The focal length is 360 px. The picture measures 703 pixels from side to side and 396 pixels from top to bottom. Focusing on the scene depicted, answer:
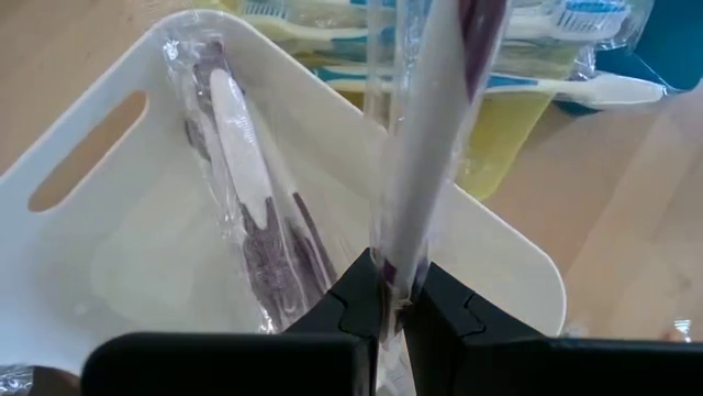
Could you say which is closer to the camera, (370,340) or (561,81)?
(370,340)

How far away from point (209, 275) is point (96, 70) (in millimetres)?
125

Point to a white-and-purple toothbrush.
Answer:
(423, 144)

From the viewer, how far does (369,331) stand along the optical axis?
0.197 feet

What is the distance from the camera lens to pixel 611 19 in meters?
0.163

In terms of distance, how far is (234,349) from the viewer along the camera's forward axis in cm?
3.5

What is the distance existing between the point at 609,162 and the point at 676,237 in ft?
0.267

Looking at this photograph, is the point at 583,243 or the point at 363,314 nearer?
the point at 363,314

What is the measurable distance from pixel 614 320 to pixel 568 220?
79 millimetres

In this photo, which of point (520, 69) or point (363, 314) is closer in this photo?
point (363, 314)

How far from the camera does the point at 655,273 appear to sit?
0.869ft

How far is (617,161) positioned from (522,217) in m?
0.099

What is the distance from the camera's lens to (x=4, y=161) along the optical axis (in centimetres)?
17.5

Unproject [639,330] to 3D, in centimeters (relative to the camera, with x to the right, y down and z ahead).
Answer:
(20.7, 9.3, 25.5)

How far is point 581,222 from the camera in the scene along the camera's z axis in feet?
0.833

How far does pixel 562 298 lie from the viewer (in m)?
0.149

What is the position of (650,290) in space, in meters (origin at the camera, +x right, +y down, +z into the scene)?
(0.220, 0.066, 0.262)

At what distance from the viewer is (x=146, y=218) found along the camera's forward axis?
7.06 inches
